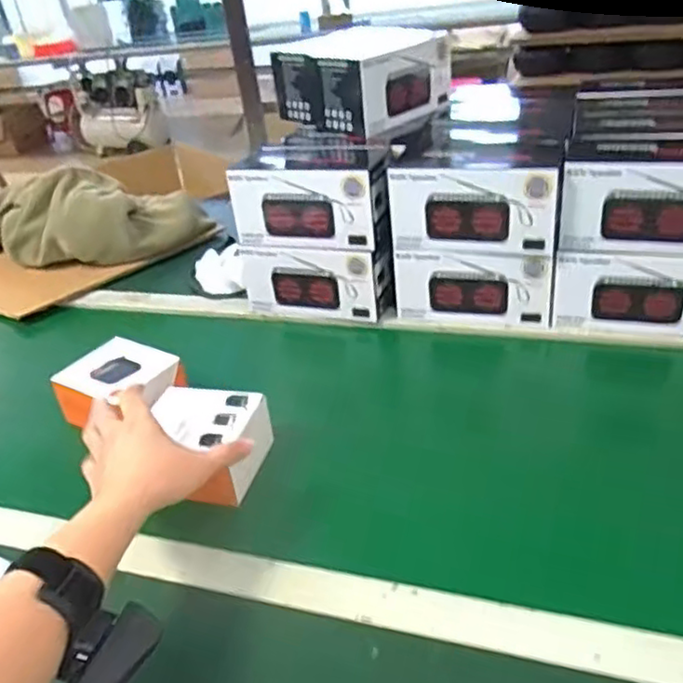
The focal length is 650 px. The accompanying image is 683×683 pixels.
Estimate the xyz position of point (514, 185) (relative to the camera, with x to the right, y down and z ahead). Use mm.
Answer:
(189, -170, 711)

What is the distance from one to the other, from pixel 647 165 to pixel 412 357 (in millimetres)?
362

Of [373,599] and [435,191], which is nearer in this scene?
[373,599]

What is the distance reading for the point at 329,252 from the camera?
0.825 metres

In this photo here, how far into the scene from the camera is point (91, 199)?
1007mm

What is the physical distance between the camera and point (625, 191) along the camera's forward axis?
0.689 m

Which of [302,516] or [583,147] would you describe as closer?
[583,147]

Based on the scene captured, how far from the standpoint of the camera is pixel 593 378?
31.95 inches

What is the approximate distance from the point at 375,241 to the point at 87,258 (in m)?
0.502

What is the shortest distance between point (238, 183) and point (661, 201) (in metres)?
0.484

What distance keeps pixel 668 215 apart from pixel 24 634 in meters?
0.682

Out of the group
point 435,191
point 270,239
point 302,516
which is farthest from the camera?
point 302,516

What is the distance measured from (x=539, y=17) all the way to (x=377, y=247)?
3.349ft

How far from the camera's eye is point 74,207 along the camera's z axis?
40.04 inches

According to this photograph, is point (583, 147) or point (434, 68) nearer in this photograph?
point (583, 147)

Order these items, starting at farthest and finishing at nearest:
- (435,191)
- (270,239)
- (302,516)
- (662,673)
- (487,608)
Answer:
1. (302,516)
2. (270,239)
3. (435,191)
4. (487,608)
5. (662,673)

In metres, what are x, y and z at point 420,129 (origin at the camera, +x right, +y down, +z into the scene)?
(0.109, -0.294, 0.905)

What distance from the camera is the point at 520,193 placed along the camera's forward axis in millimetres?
713

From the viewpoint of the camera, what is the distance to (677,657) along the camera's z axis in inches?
17.01

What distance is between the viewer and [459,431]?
0.907 metres

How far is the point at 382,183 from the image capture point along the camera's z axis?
782 millimetres

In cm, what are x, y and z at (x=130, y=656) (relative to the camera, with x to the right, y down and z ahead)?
(-13.3, 19.8, 40.9)

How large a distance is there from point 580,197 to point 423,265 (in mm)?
195
